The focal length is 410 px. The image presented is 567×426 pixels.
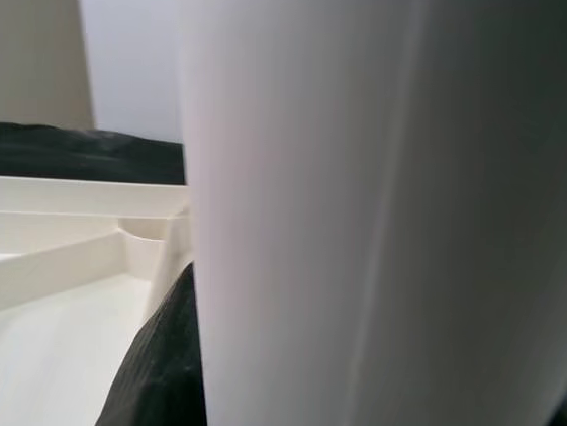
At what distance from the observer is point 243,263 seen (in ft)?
0.20

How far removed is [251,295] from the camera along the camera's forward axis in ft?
0.20

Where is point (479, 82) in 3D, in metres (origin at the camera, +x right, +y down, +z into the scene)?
(0.022, -0.014, 0.045)

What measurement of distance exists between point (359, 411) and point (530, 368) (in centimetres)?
2.7

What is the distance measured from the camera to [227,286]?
6.4 centimetres

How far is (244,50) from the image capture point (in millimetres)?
51

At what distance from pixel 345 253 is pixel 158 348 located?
0.116 ft

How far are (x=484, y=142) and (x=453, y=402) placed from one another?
4.1cm

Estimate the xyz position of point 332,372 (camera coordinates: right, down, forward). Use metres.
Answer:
(0.007, 0.024, 0.062)

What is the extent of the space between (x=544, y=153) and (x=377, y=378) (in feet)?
0.13

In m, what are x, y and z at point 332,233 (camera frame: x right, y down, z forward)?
(0.006, 0.003, 0.054)

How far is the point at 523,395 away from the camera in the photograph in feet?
0.21

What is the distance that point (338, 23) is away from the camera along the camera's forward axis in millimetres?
47

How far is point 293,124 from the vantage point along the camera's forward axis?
0.05 m

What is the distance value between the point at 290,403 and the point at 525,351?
1.43 inches

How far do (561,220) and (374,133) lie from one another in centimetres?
2.7

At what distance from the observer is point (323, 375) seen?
6.3 cm

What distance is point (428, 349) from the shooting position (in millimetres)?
58
